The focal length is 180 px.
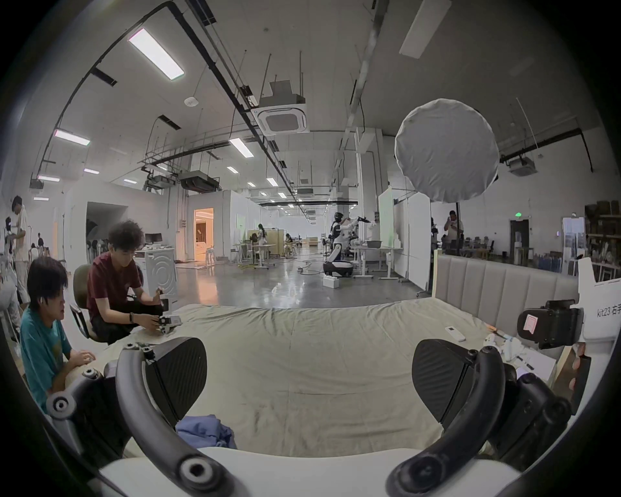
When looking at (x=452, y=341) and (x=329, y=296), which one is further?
(x=329, y=296)

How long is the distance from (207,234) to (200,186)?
2046mm

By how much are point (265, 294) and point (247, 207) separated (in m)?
5.770

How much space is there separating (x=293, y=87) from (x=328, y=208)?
490.4 cm

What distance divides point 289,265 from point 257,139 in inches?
158.13

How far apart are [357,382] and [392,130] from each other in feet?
26.119

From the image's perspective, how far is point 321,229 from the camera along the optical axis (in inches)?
311.42

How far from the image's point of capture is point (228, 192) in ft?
22.522

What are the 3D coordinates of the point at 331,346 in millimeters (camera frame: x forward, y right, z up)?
(758, 91, -437)

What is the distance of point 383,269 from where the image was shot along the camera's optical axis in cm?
504.1

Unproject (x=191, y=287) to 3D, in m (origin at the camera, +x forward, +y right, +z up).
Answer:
(3.409, -2.582, -0.820)

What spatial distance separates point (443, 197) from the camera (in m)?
1.220

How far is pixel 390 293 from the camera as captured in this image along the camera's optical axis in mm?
2967

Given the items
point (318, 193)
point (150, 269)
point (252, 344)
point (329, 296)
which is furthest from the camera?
point (318, 193)

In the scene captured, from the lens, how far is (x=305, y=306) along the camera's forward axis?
102.18 inches

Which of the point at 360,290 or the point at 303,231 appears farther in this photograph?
the point at 303,231

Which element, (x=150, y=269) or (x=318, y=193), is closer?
(x=150, y=269)

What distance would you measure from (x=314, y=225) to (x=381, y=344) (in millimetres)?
7288

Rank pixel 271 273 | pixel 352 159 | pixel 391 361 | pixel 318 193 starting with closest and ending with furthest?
pixel 391 361 → pixel 271 273 → pixel 352 159 → pixel 318 193

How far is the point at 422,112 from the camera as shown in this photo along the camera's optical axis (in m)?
0.865

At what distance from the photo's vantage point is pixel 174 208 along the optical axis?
609.5 cm

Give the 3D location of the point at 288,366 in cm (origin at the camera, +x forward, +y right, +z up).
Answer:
(61.1, -8.3, -44.7)

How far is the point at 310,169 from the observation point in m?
8.235
